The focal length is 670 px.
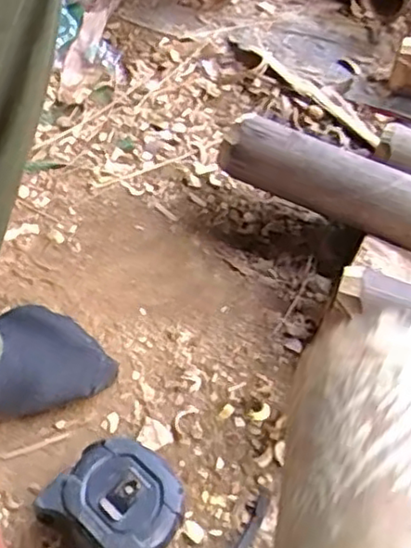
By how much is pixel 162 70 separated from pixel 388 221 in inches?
13.55

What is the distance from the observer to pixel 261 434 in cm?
54.0

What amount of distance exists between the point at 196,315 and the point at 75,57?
37.9 centimetres

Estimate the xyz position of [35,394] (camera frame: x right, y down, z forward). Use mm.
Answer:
(-129, 91, 511)

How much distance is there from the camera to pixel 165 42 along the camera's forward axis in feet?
2.66

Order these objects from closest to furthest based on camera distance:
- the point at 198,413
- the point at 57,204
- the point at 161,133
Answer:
1. the point at 198,413
2. the point at 57,204
3. the point at 161,133

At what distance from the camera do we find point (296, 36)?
830 millimetres

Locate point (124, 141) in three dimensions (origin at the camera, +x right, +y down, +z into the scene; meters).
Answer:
(-0.087, -0.143, 0.712)

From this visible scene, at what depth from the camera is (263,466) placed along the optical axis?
52.5cm

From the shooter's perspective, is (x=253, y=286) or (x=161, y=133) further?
(x=161, y=133)

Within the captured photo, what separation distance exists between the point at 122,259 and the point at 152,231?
46mm

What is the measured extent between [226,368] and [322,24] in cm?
50.2

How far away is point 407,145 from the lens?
0.64 meters

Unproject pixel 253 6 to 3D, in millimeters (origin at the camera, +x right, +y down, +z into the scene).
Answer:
(63, -348, 853)

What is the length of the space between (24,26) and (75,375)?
0.26 m

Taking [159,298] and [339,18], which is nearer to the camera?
[159,298]

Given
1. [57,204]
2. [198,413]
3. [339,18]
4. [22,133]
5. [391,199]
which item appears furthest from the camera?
[339,18]

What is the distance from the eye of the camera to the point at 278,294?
62.3 centimetres

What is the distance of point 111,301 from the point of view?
0.60 metres

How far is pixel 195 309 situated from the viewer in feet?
1.98

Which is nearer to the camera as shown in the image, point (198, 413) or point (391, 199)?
point (198, 413)

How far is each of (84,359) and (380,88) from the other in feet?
1.58

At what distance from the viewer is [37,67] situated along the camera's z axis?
39.3cm
